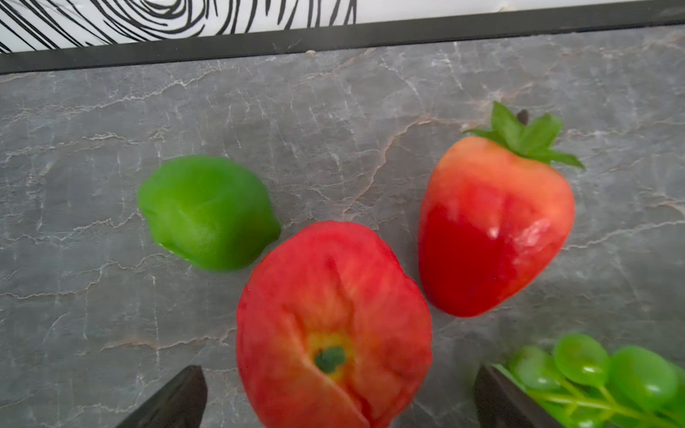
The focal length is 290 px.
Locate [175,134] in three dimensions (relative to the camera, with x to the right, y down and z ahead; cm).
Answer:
(-11.0, -4.9, 18.9)

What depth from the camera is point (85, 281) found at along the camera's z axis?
16.5cm

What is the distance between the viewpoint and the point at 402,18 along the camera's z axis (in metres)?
0.227

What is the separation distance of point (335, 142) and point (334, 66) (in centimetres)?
5.4

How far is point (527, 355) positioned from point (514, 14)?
8.57 inches

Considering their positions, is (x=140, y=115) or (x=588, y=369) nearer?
(x=588, y=369)

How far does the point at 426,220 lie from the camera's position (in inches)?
5.14

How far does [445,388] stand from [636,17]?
258mm

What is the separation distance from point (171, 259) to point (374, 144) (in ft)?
0.439

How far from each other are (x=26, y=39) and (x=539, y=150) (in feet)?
1.256

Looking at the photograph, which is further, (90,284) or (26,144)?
(26,144)

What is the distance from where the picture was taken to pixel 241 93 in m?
0.194

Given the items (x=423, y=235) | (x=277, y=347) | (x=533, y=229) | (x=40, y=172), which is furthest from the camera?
(x=40, y=172)

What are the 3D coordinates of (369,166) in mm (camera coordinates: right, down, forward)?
(16, -26, 172)

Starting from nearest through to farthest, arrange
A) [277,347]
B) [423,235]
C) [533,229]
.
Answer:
1. [277,347]
2. [533,229]
3. [423,235]

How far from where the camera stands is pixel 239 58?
202 millimetres

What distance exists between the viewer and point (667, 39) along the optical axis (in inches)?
7.10

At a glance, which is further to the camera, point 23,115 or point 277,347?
point 23,115

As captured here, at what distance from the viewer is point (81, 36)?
0.788ft

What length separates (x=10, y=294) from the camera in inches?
6.56

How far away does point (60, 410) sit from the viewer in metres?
0.147

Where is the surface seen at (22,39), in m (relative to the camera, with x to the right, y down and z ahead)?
(-0.268, -0.137, 0.241)
